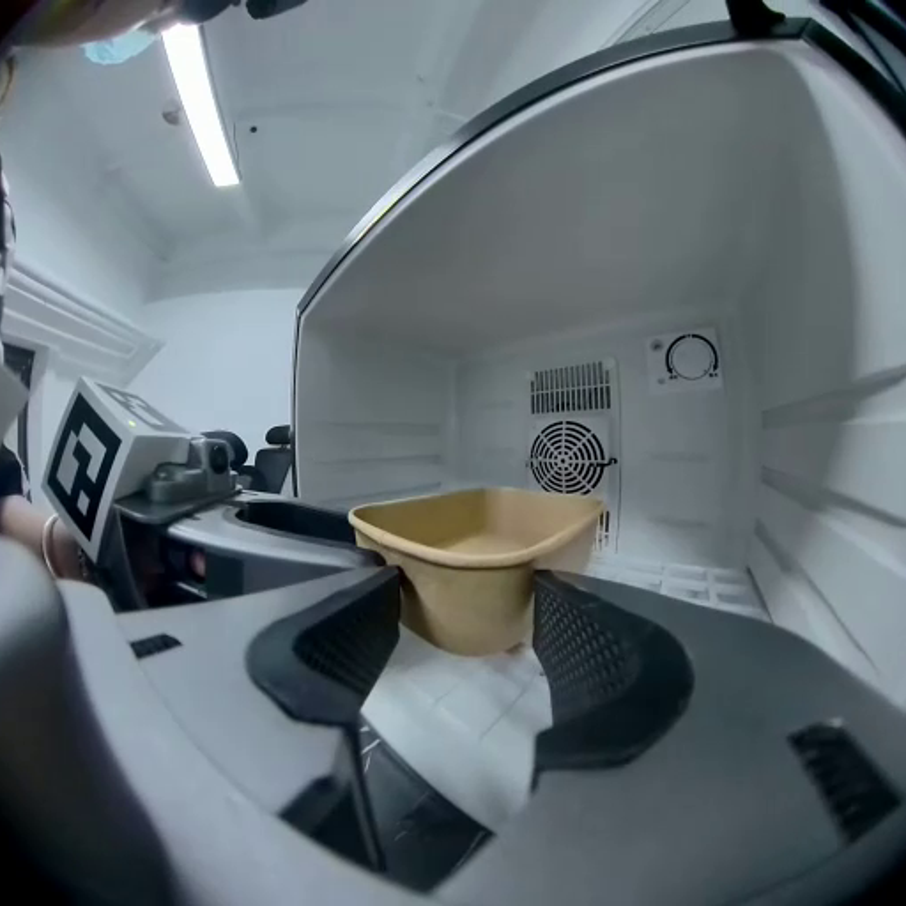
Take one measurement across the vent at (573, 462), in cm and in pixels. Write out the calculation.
Actual size ≈ 8.2 cm
Endpoints: (535, 438), (601, 480)
Apparent size = √((601 - 535)² + (480 - 438)²) = 78 px
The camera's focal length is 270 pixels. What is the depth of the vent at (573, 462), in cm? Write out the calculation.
Depth = focal length × actual size / apparent size = 270 × 8.2 / 78 = 28.4 cm
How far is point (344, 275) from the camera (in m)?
0.167
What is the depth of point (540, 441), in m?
0.289
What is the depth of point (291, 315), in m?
2.067
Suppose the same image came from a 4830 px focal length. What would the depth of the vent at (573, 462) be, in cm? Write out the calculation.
Depth = focal length × actual size / apparent size = 4830 × 8.2 / 78 = 507.8 cm
